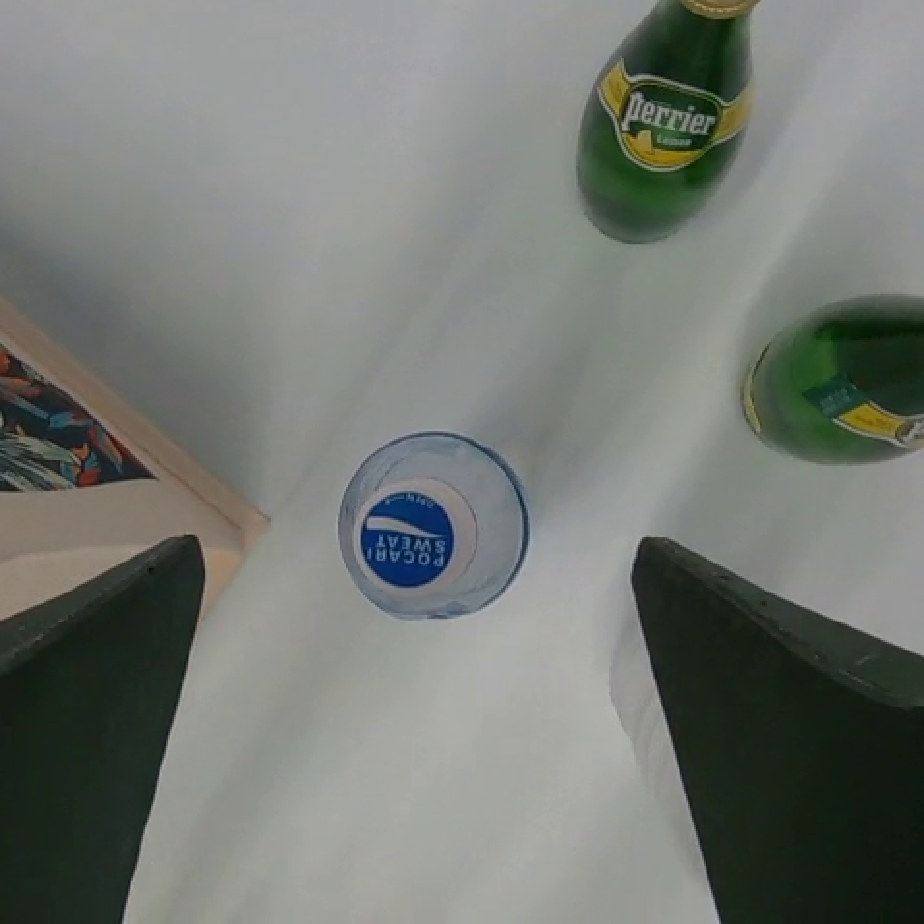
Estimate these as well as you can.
Operator: depth from camera for the blue-labelled bottle at <433, 524>
Robot: 19.2 centimeters
Operator: Left/right offset of the blue-labelled bottle at <433, 524> with respect to the end effector?
Robot: Right 0.4 centimeters
